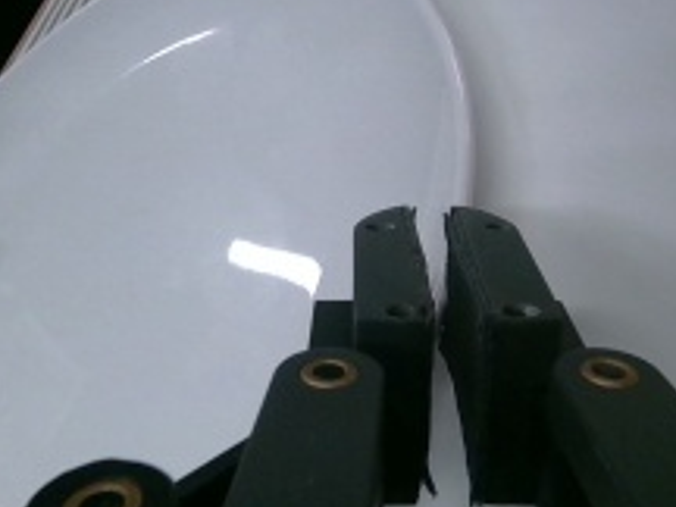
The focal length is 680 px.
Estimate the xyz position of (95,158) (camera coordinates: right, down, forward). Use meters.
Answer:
(-0.074, -0.030, 0.212)

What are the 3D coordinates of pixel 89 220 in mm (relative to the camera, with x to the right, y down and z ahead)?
(-74, -10, 206)

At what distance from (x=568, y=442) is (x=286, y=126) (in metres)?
0.120

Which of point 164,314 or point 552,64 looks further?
point 164,314

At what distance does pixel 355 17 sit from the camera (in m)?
0.159

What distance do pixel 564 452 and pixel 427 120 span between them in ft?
0.235

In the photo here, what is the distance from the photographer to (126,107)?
211 millimetres

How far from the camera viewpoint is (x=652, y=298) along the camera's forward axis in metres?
0.083

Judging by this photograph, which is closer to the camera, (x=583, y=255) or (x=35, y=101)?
(x=583, y=255)

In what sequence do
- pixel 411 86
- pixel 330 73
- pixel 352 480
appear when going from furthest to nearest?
1. pixel 330 73
2. pixel 411 86
3. pixel 352 480

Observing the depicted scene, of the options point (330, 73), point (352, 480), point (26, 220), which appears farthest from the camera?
point (26, 220)

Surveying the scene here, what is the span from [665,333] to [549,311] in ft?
0.068

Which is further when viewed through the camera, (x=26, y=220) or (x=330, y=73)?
(x=26, y=220)

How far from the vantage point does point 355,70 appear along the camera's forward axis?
15.3 centimetres

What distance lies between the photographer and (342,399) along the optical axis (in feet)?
0.210

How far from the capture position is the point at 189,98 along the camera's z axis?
0.640 ft

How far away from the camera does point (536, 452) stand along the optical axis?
2.97 inches

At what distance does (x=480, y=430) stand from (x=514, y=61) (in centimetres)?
6.6

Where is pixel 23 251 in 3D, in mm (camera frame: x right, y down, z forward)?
(-97, -1, 216)

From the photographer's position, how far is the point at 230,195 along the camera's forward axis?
0.175 m

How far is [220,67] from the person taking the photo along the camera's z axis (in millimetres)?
190

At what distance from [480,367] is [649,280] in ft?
0.088

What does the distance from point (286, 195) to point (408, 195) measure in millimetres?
48
